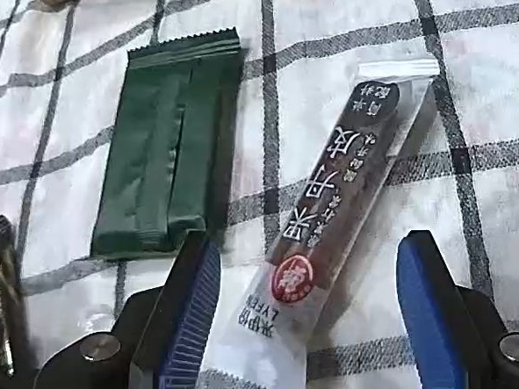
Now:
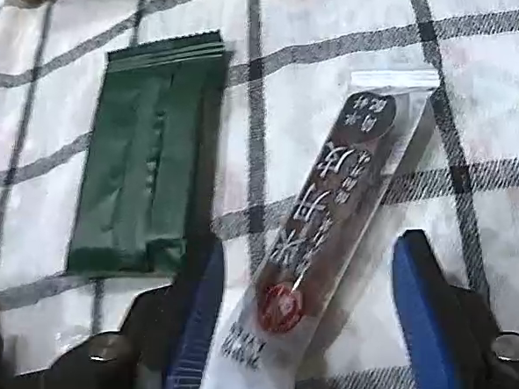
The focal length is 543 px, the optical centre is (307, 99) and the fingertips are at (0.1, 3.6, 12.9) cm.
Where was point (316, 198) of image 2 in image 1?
[326, 177]
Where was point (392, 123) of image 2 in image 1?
[395, 108]
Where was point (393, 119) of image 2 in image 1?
[397, 104]
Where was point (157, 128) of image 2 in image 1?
[178, 119]
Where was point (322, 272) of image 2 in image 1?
[331, 247]
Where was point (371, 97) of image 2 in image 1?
[376, 85]
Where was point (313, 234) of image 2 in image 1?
[323, 210]
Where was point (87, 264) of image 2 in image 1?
[111, 247]
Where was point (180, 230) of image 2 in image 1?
[200, 211]
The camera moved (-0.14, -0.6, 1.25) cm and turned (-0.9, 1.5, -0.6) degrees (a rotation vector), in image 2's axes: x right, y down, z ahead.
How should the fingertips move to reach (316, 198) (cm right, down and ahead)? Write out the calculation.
Same point in image 1: (326, 177)
Lens distortion: small
Corrected for the turn = (326, 177) rotated by (0.9, -1.5, 0.6) degrees = (311, 168)
Disparity in y = 168 − 198 = -30 px
Pixels from centre = 168 − 99 = 69 px
Depth = (focal length × move down − pixels from centre × move ahead) / disparity = (543 × (-0.6) − 69 × 1.25) / (-30) = (-325.8 − 86.25) / (-30) = -412.05 / (-30) = 13.7 cm
Right of the camera = (x − centre x) × depth / focal length = (316 − 307) × 13.7 / 543 = 0.2 cm
Down from the camera = (y − centre y) × depth / focal length = (198 − 99) × 13.7 / 543 = 2.5 cm
From the fingertips = (right, down, depth) − fingertips = (0.2, 2.5, 13.7) − (0.1, 3.6, 12.9) = (0.1, -1.1, 0.8) cm
Between the fingers? maybe
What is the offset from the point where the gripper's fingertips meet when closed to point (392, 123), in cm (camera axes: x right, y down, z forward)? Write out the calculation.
Same point in image 1: (395, 108)
Lens distortion: small
Corrected for the turn = (395, 108) rotated by (0.9, -1.5, 0.6) degrees = (380, 100)
Disparity in y = 100 − 123 = -23 px
Pixels from centre = 100 − 99 = 1 px
Depth = (focal length × move down − pixels from centre × move ahead) / disparity = (543 × (-0.6) − 1 × 1.25) / (-23) = (-325.8 − 1.25) / (-23) = -327.05 / (-23) = 14.2 cm
Right of the camera = (x − centre x) × depth / focal length = (392 − 307) × 14.2 / 543 = 2.2 cm
Down from the camera = (y − centre y) × depth / focal length = (123 − 99) × 14.2 / 543 = 0.6 cm
From the fingertips = (right, down, depth) − fingertips = (2.2, 0.6, 14.2) − (0.1, 3.6, 12.9) = (2.1, -3.0, 1.3) cm
Between the fingers? no
